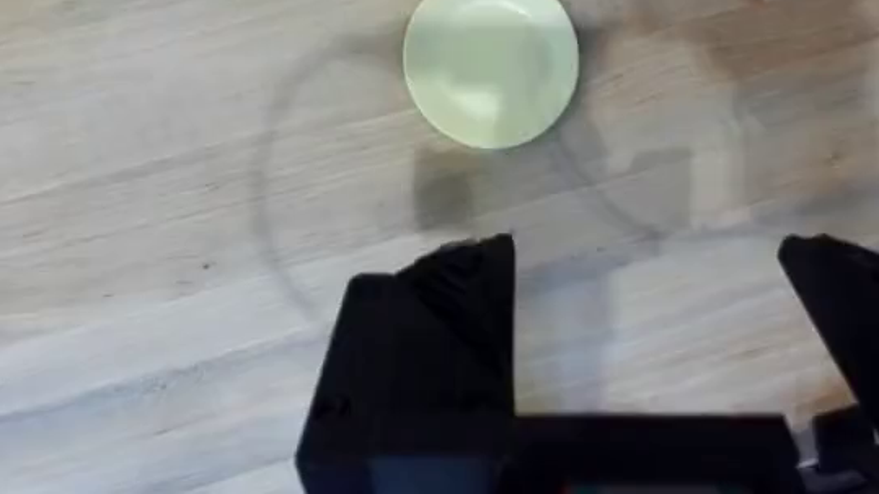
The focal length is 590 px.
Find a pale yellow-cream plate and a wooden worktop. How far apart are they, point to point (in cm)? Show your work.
Pale yellow-cream plate: at (490, 57), depth ≈ 39.2 cm
Wooden worktop: at (145, 170), depth ≈ 38.9 cm
Offset across the image ≈ 23.7 cm
Depth offset = 39.2 - 38.9 = 0.3 cm
Distance = √(offset across the image² + depth offset²) = √(23.7² + 0.3²) = 23.7 cm
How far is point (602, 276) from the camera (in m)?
0.43
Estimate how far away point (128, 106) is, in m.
0.38
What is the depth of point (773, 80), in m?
0.42
